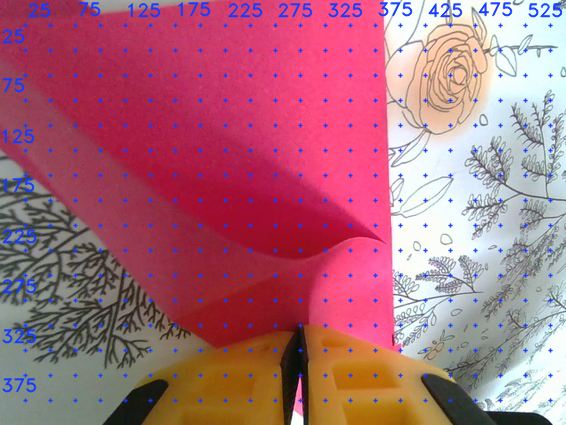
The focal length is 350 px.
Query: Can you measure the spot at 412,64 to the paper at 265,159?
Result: 42 mm
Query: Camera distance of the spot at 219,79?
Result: 60 mm
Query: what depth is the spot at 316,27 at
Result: 65 mm
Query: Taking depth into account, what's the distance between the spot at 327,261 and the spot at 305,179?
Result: 23 mm
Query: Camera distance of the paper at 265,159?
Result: 69 mm
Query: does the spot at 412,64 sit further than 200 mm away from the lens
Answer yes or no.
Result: No
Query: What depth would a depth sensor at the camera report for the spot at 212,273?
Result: 72 mm
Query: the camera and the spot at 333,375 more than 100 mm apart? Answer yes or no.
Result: No
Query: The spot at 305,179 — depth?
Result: 75 mm
